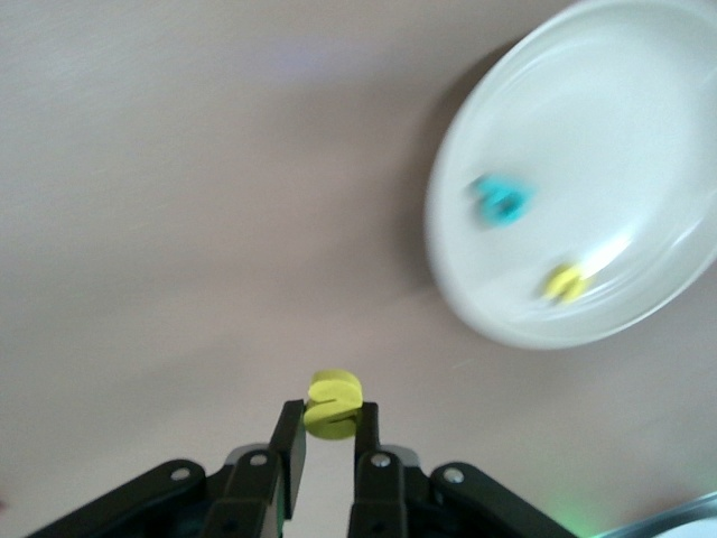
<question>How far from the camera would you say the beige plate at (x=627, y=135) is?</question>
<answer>0.248 m</answer>
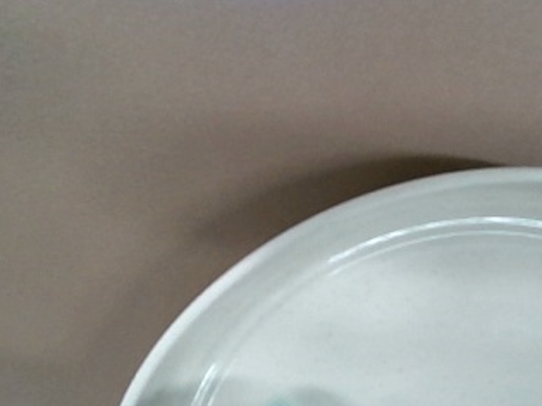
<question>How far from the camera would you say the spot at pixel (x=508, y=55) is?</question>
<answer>0.155 m</answer>
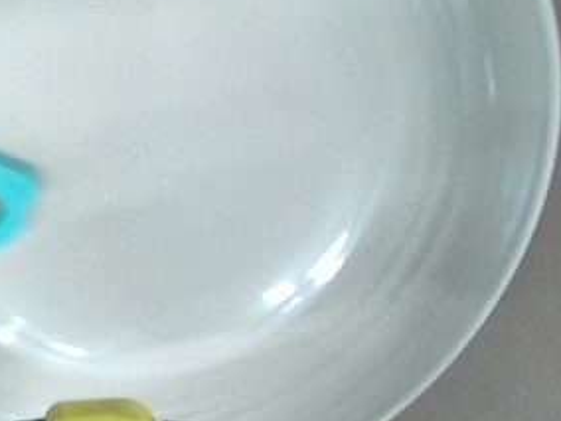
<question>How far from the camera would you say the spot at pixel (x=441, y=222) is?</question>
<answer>0.226 m</answer>
